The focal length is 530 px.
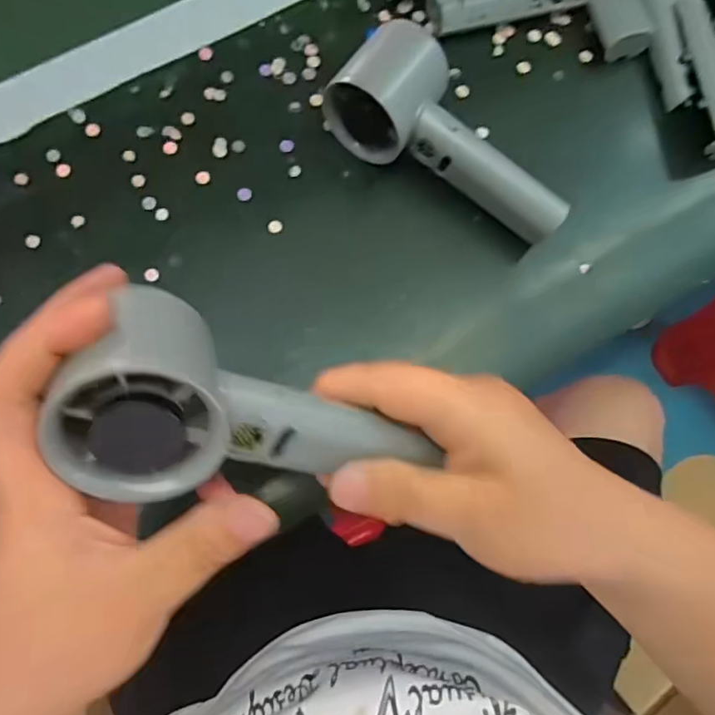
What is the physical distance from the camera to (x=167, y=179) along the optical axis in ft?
1.124

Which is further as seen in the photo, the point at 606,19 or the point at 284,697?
the point at 606,19

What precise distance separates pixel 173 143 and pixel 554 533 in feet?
1.039

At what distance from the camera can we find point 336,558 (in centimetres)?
43.7

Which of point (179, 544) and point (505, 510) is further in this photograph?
point (505, 510)

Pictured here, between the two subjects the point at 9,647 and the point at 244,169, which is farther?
the point at 244,169

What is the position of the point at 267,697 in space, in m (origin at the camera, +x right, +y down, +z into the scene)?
(-0.058, 0.216, 0.318)

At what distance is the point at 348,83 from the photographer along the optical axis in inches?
12.49

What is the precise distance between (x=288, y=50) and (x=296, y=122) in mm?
55

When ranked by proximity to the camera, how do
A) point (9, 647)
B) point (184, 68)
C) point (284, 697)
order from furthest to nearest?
point (184, 68) → point (284, 697) → point (9, 647)

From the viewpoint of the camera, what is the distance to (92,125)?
345 mm

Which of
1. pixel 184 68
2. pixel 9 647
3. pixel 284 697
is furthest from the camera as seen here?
pixel 184 68

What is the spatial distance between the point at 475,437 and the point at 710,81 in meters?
0.324

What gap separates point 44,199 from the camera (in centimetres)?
33.1

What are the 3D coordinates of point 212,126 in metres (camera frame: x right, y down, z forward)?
(-0.097, -0.149, 0.354)

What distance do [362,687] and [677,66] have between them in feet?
1.477

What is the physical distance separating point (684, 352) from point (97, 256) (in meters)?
1.219

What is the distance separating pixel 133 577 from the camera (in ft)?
0.560

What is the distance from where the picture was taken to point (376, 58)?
31.9 cm

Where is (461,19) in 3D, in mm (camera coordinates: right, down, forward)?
(68, -226, 386)

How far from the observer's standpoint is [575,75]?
398 millimetres

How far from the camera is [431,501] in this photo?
7.95 inches

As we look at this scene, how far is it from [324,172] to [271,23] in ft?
0.383
